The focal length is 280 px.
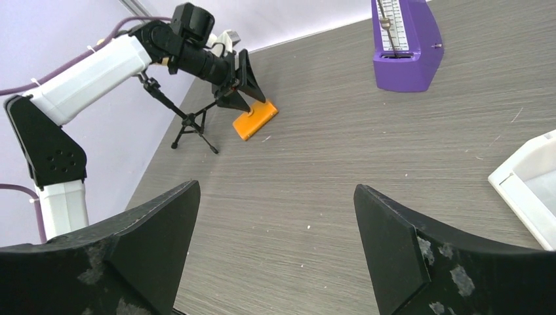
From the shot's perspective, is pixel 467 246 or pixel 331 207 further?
pixel 331 207

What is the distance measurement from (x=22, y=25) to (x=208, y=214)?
61.3 cm

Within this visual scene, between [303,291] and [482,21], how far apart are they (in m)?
0.552

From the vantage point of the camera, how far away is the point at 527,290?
50 mm

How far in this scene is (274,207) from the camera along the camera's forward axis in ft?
1.723

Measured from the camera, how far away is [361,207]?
137mm

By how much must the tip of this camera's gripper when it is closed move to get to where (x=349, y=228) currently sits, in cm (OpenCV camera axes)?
(10.9, 9.0, 28.1)

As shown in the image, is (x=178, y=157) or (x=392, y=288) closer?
(x=392, y=288)

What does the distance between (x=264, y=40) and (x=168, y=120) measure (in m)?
0.414

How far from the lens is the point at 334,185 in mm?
483

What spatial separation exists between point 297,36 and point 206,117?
34.8 centimetres

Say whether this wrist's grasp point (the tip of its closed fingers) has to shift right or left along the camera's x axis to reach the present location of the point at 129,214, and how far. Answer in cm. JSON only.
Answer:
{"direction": "left", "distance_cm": 4.9}

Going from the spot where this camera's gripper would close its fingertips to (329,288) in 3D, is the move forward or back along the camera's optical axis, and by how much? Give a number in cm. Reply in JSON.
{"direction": "forward", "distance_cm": 25.2}

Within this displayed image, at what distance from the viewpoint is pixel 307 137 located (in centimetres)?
57.3

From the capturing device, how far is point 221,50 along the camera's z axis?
0.631 m

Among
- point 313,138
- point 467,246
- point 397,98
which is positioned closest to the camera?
point 467,246

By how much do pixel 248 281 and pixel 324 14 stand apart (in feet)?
2.097

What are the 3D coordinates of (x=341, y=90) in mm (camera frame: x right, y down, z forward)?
(130, -143, 592)

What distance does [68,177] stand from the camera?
0.425 m

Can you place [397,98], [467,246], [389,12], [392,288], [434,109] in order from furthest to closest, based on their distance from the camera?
[397,98]
[434,109]
[389,12]
[392,288]
[467,246]

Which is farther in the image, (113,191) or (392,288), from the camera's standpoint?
(113,191)

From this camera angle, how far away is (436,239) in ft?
0.244

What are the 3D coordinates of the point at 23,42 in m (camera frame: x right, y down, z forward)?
(-0.592, -0.268, 0.651)

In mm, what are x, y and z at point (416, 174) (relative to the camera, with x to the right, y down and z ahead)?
(204, 23, 420)

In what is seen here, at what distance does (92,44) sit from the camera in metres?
0.764

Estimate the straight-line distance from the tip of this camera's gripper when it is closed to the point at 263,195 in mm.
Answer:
408

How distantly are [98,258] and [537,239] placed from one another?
0.390 meters
